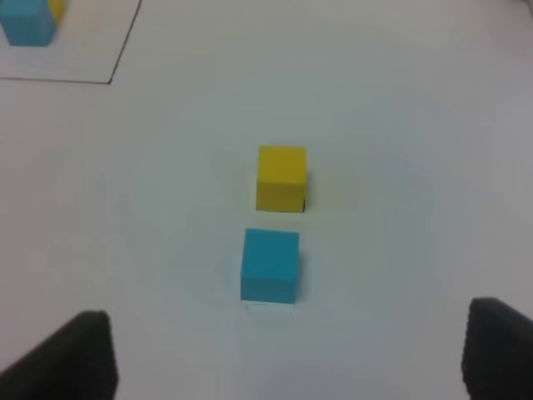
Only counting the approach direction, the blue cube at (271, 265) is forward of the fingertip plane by 0.222 m.
